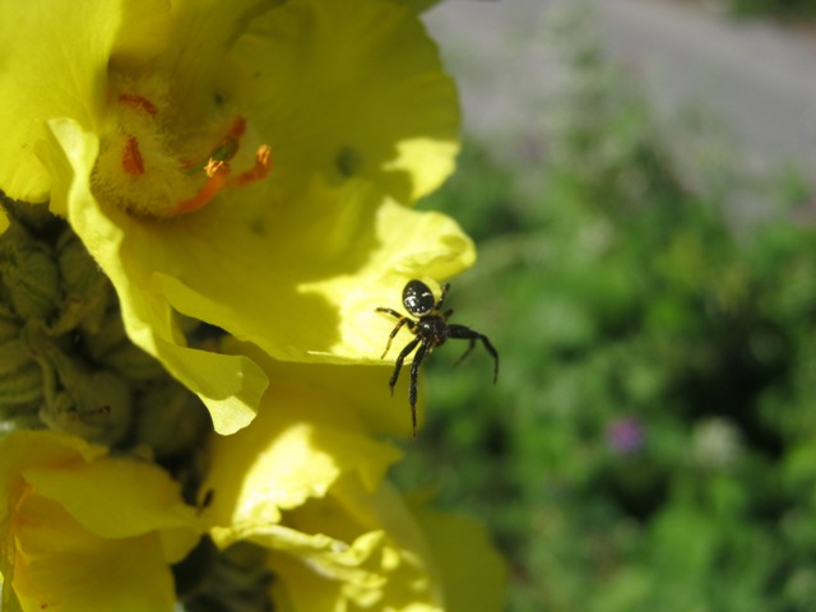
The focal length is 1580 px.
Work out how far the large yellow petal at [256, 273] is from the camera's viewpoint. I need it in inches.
5
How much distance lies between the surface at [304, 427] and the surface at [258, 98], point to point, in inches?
1
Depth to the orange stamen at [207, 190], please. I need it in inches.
5
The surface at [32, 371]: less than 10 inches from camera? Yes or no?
yes
